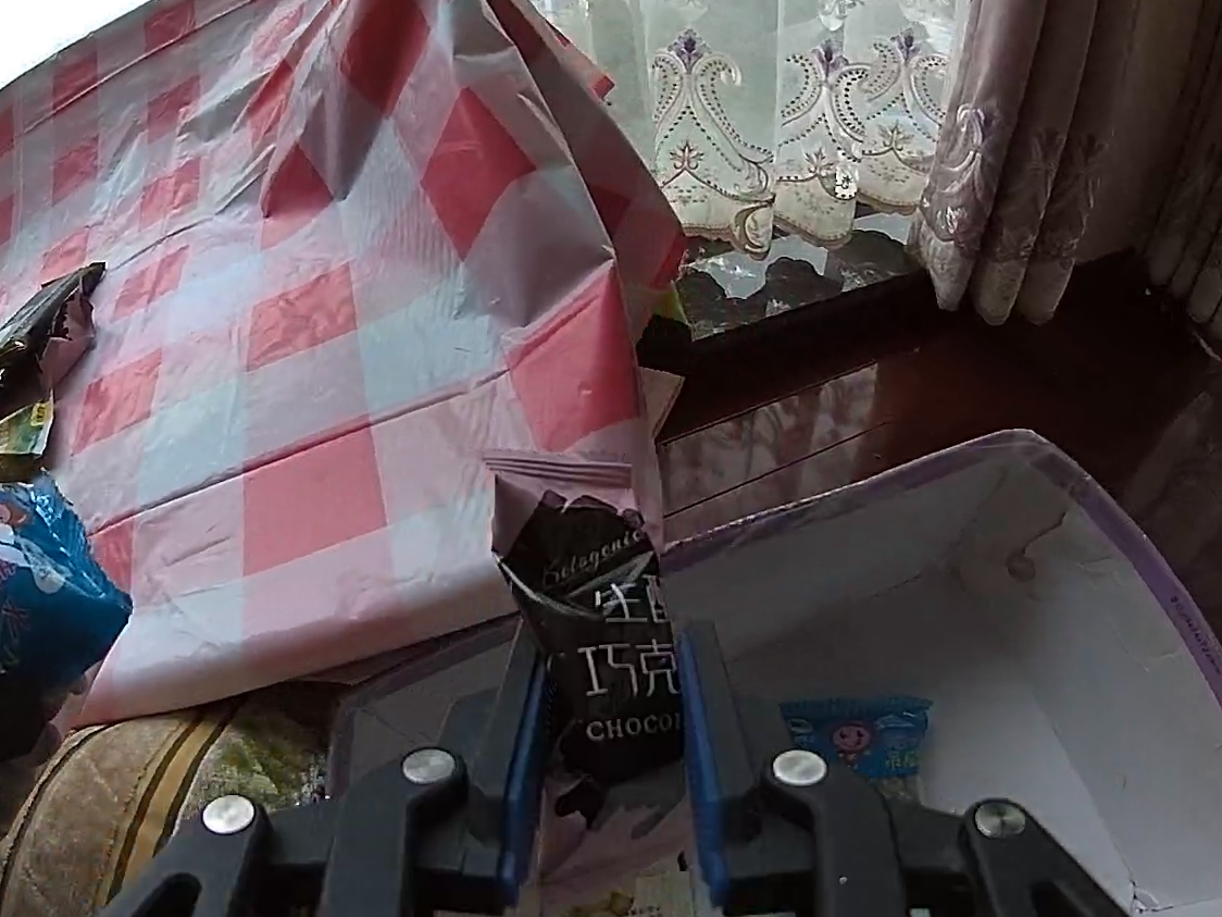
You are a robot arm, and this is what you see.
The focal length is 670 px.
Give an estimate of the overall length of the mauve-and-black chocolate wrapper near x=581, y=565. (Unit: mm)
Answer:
I'd say 52 millimetres.
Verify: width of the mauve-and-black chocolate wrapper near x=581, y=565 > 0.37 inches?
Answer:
Yes.
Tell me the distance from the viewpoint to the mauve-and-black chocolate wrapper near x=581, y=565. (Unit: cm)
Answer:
11.6 centimetres.
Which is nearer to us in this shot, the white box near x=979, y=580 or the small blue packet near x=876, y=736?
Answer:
The small blue packet is closer to the camera.
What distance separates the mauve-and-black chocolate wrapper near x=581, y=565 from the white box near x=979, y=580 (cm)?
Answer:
28.3 centimetres
